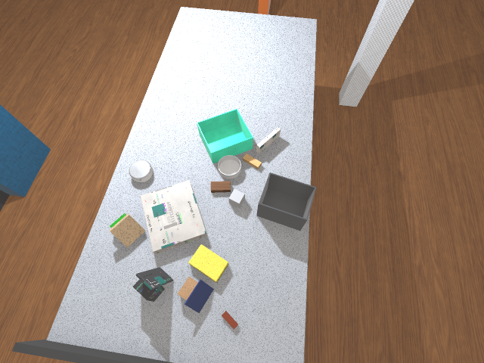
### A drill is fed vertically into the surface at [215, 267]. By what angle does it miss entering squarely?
0 deg.

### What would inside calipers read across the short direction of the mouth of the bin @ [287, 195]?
115 mm.

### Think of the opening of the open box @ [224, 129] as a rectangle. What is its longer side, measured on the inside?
168 mm.

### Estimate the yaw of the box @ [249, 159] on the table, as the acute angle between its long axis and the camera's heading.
55 deg.

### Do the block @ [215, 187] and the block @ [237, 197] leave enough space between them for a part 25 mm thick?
No.

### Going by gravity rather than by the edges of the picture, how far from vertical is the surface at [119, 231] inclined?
48 deg.

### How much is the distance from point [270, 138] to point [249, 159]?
119 mm.

